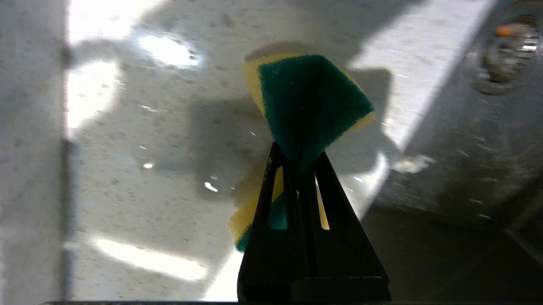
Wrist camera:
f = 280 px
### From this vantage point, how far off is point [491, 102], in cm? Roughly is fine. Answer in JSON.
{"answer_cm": 42}

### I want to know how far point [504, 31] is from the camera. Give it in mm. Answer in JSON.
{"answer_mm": 369}

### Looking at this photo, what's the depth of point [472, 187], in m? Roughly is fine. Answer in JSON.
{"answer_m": 0.46}

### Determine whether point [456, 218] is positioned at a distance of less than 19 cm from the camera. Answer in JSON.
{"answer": false}

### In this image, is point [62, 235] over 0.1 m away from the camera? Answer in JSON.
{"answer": true}

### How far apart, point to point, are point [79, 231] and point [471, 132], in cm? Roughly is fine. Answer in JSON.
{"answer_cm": 52}

